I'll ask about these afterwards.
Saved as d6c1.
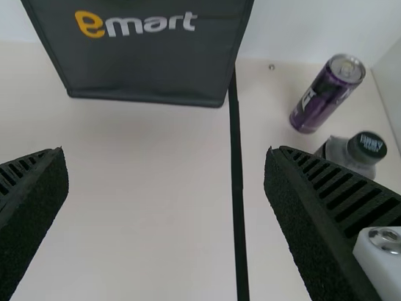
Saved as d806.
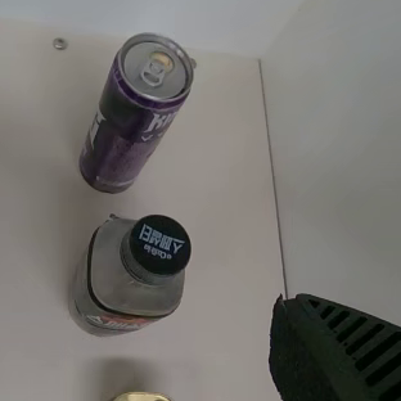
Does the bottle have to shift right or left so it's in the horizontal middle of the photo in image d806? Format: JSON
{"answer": "right"}

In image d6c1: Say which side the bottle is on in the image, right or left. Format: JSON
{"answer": "right"}

